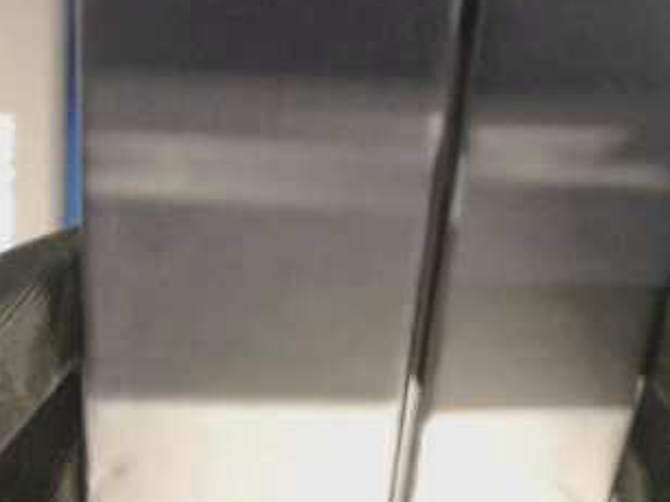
Report the depth value at the surface at (458, 334).
13.0 cm

Report the depth value at the surface at (445, 137).
11.9 cm

Report the depth value at the surface at (570, 439).
13.5 cm

Report the depth value at the box at (390, 139).
11.9 cm

Report the depth value at the surface at (644, 450).
13.1 cm

Report the depth value at the surface at (520, 9).
11.2 cm

What distance separates the box at (390, 139) from the surface at (644, 450)?
3.9 cm

Check whether the distance from the camera to the surface at (296, 47) exceeds 5.9 cm.
yes

